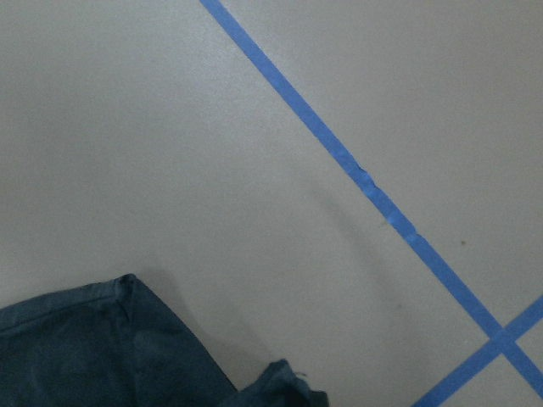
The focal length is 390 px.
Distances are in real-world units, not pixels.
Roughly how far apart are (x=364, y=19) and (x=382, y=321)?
0.641 ft

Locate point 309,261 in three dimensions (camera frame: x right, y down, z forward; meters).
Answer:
(0.023, 0.037, 0.246)

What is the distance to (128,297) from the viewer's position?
0.238 meters

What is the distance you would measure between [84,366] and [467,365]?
0.231 meters

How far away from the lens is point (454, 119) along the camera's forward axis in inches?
9.77

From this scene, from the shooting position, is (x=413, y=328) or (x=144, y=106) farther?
(x=144, y=106)

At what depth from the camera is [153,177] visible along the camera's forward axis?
26.0 centimetres

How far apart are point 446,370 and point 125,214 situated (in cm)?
22.2

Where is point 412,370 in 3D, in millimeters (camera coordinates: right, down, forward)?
(84, 101, 235)

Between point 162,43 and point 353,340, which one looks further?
point 162,43

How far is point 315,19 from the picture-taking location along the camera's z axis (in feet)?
0.861

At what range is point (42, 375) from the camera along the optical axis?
24.7 centimetres

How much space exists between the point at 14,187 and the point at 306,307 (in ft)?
0.691

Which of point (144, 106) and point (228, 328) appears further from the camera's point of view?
point (144, 106)

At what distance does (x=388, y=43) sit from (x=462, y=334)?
0.188 m

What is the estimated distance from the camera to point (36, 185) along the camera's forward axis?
0.866 ft

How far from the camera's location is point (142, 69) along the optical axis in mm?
269

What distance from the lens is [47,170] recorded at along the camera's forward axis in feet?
0.871

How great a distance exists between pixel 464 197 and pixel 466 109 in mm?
56

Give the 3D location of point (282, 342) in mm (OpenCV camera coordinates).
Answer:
(6, 86, 241)

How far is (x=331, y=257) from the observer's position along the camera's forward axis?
245mm
